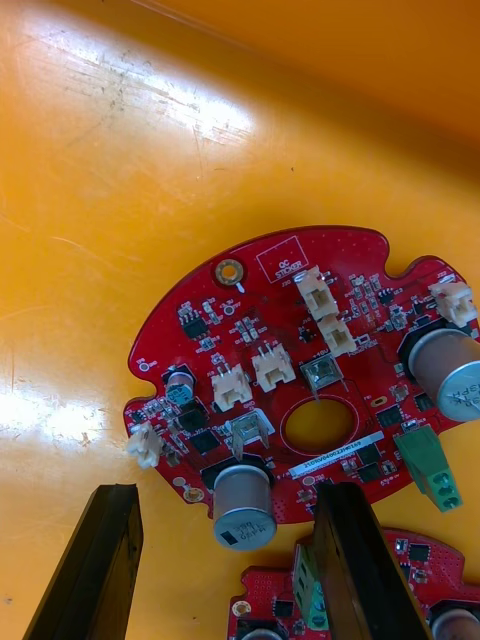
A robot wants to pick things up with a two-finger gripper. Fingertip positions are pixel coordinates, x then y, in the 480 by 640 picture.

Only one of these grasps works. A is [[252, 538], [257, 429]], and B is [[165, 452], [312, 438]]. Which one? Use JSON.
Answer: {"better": "A", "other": "slips"}

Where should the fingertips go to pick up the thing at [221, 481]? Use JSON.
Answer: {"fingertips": [[173, 494], [310, 483]]}

